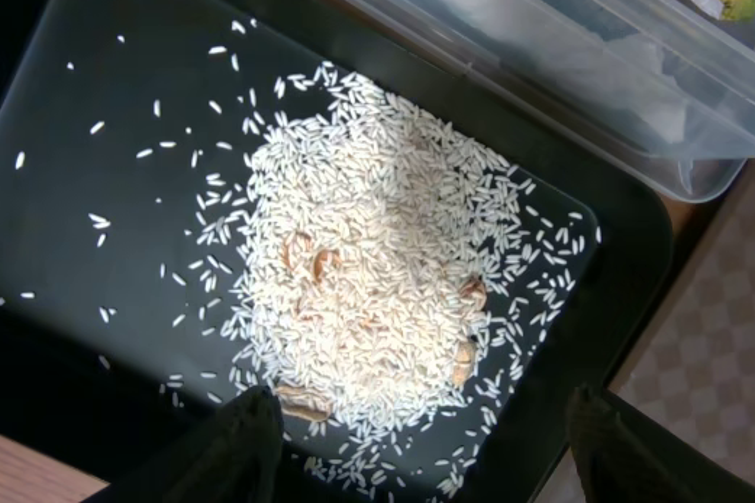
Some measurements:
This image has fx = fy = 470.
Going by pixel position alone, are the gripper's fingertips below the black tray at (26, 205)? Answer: yep
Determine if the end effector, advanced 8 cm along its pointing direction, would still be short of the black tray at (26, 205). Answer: yep
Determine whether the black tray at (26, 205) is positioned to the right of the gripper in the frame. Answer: nope
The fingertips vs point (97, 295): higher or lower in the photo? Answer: lower
